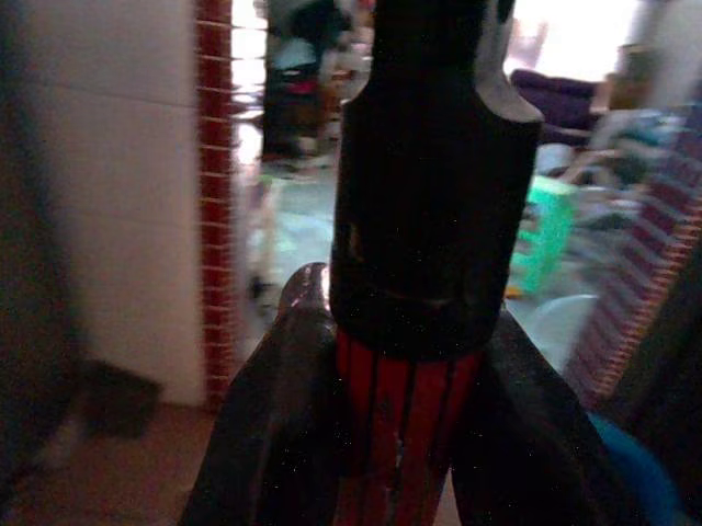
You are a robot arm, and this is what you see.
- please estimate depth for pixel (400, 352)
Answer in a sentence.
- The distance between the lens and pixel (400, 352) is 58 millimetres.
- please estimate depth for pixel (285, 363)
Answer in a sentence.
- The distance between the lens and pixel (285, 363) is 61 millimetres.
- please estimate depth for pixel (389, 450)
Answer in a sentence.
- The distance between the lens and pixel (389, 450) is 66 millimetres.
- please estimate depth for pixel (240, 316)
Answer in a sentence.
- The distance between the lens and pixel (240, 316) is 1006 millimetres.
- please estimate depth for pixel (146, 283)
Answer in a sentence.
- The distance between the lens and pixel (146, 283) is 901 millimetres.
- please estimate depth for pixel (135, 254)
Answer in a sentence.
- The distance between the lens and pixel (135, 254) is 878 millimetres.
